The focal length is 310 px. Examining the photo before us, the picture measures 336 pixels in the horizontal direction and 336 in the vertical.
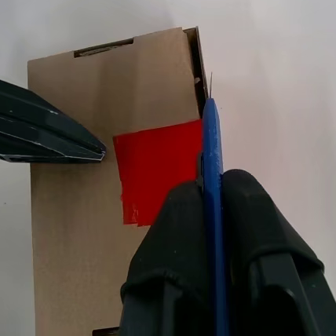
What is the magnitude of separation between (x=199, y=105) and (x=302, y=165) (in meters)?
0.094

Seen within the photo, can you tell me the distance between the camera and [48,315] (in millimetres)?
135

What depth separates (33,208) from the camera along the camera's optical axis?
14.7 cm

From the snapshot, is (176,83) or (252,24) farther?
(252,24)

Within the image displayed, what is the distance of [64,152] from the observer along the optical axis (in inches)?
5.27

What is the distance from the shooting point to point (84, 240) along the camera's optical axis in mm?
140

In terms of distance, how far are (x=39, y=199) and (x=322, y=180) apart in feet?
0.537

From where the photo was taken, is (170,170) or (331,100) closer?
(170,170)

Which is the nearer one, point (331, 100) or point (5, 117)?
point (5, 117)

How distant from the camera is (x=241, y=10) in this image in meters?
0.225

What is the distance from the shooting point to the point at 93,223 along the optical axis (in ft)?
0.460

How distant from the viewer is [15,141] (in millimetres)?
128

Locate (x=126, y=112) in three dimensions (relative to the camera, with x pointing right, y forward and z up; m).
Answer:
(-0.020, 0.150, 0.027)

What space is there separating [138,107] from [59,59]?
0.180ft

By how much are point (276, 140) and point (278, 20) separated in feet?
0.300

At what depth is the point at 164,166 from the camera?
139mm

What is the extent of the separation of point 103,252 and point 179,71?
9.0cm

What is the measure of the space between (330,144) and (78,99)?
6.16 inches

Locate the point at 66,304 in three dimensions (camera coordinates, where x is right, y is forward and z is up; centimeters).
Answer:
(-4.3, 13.5, -5.7)

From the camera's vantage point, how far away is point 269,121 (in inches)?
8.06

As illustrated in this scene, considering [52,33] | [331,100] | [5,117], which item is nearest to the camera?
[5,117]

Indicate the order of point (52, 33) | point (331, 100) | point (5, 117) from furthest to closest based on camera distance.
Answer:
point (52, 33) > point (331, 100) > point (5, 117)

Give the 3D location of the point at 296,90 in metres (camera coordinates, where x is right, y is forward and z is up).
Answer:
(0.089, 0.205, 0.054)
